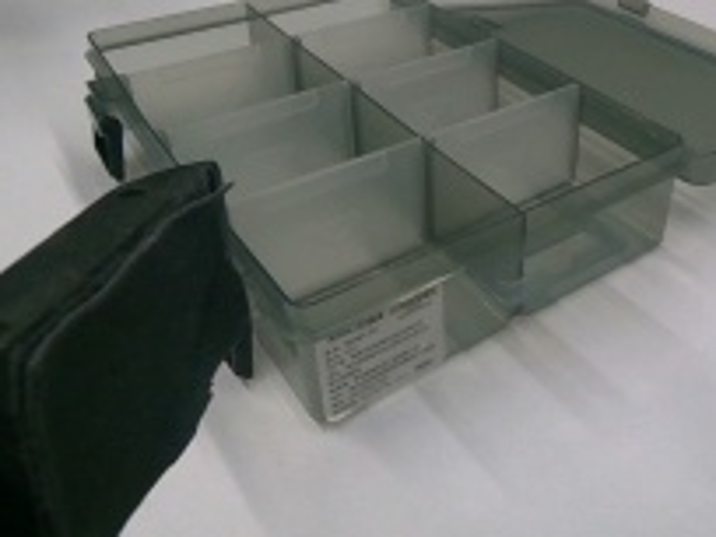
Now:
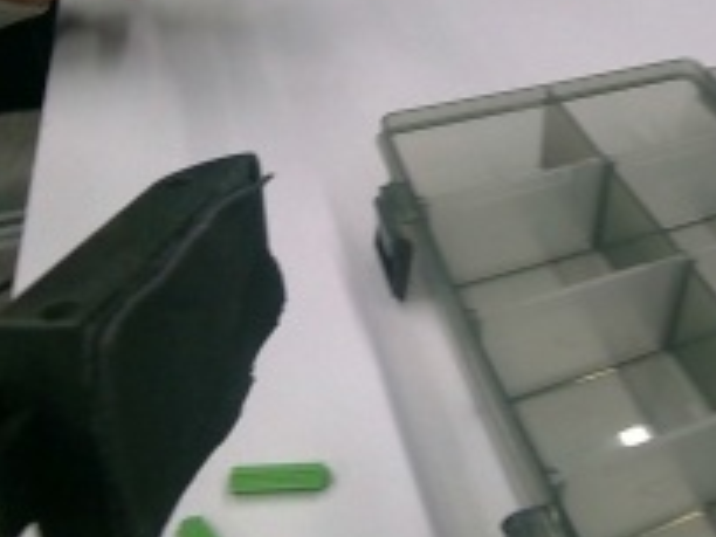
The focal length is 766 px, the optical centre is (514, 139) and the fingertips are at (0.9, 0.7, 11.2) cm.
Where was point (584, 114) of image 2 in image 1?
[288, 25]
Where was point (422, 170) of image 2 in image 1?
[135, 74]
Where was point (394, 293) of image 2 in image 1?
[112, 171]
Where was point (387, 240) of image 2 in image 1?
[99, 127]
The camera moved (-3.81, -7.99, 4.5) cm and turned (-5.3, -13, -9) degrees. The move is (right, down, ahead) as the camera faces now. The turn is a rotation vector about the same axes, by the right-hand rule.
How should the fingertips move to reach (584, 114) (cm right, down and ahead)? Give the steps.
Match in image 1: (288, 25)
Lens distortion: small
Corrected for the turn = (288, 25) rotated by (5.3, 13, 9) degrees = (490, -63)
Shift in y = -63 − 114 = -177 px
Pixels from centre = -63 − 139 = -202 px
Depth = (focal length × move down − pixels from centre × move ahead) ÷ shift = (766 × (-7.99) − (-202) × 4.5) ÷ (-177) = (-6120.34 − (-909)) ÷ (-177) = -5211.34 ÷ (-177) = 29.4 cm
Right of the camera = (x − centre x) × depth ÷ focal length = (584 − 514) × 29.4 ÷ 766 = 2.7 cm
Down from the camera = (y − centre y) × depth ÷ focal length = (114 − 139) × 29.4 ÷ 766 = -1.0 cm
From the fingertips = (right, down, depth) − fingertips = (2.7, -1.0, 29.4) − (0.9, 0.7, 11.2) = (1.8, -1.7, 18.2) cm
Between the fingers? no
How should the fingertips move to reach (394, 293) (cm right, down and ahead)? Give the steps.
Match in image 1: (112, 171)
Lens distortion: small
Corrected for the turn = (112, 171) rotated by (5.3, 13, 9) degrees = (317, 55)
Shift in y = 55 − 293 = -238 px
Pixels from centre = 55 − 139 = -84 px
Depth = (focal length × move down − pixels from centre × move ahead) ÷ shift = (766 × (-7.99) − (-84) × 4.5) ÷ (-238) = (-6120.34 − (-378)) ÷ (-238) = -5742.34 ÷ (-238) = 24.1 cm
Right of the camera = (x − centre x) × depth ÷ focal length = (394 − 514) × 24.1 ÷ 766 = -3.8 cm
Down from the camera = (y − centre y) × depth ÷ focal length = (293 − 139) × 24.1 ÷ 766 = 4.8 cm
From the fingertips = (right, down, depth) − fingertips = (-3.8, 4.8, 24.1) − (0.9, 0.7, 11.2) = (-4.7, 4.1, 12.9) cm
Between the fingers? no
